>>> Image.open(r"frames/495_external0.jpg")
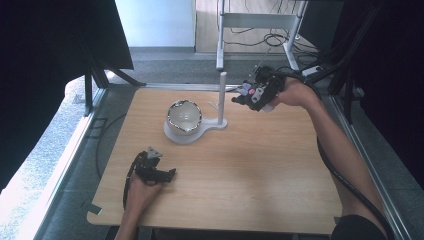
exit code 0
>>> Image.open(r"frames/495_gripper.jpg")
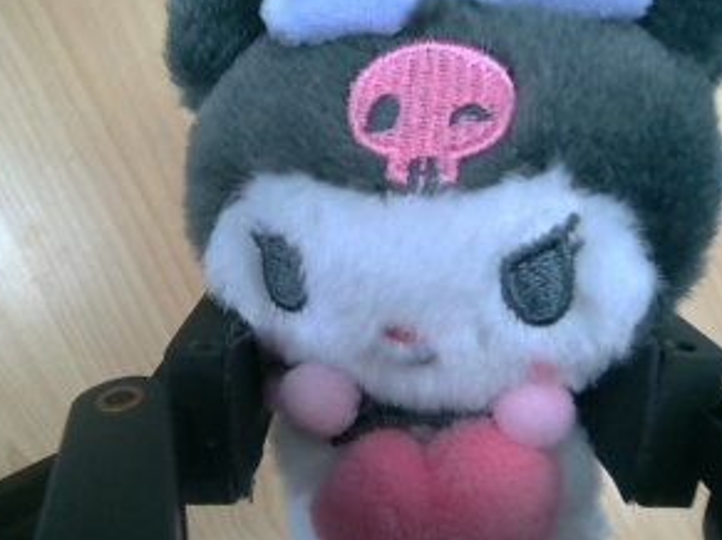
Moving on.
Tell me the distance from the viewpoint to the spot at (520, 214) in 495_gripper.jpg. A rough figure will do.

From the look of it, the spot at (520, 214) in 495_gripper.jpg is 67 mm from the camera.

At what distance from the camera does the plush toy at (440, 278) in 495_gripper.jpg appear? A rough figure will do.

The estimated depth of the plush toy at (440, 278) in 495_gripper.jpg from the camera is 69 mm.

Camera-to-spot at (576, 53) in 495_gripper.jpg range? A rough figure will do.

The distance between the lens and the spot at (576, 53) in 495_gripper.jpg is 64 mm.

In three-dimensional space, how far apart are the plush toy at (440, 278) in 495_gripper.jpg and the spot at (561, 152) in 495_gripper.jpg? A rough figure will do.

The Euclidean distance from the plush toy at (440, 278) in 495_gripper.jpg to the spot at (561, 152) in 495_gripper.jpg measures 22 mm.

